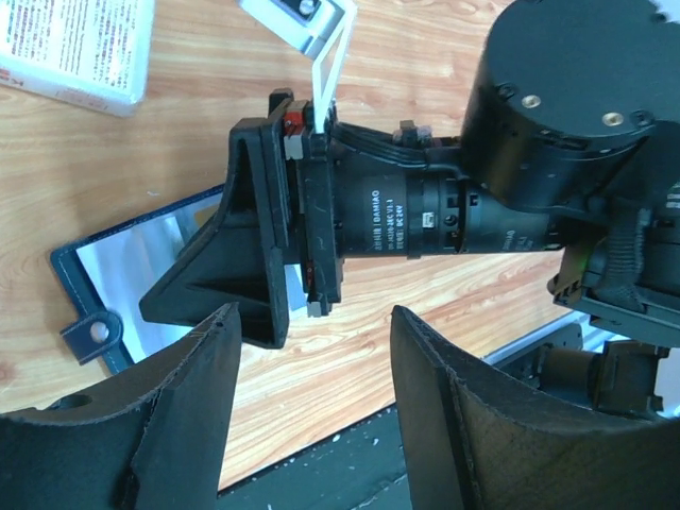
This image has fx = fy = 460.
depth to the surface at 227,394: 12.2 cm
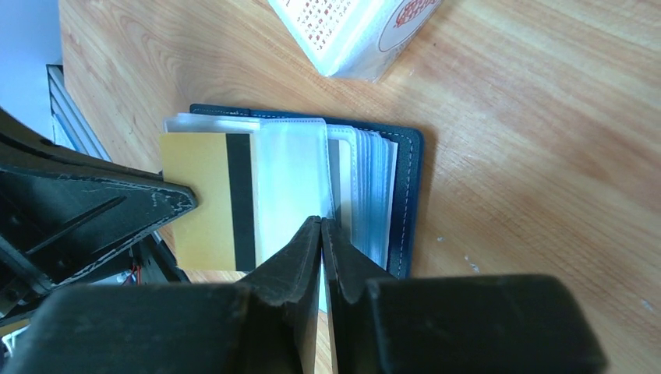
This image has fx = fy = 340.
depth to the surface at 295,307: 6.1 cm
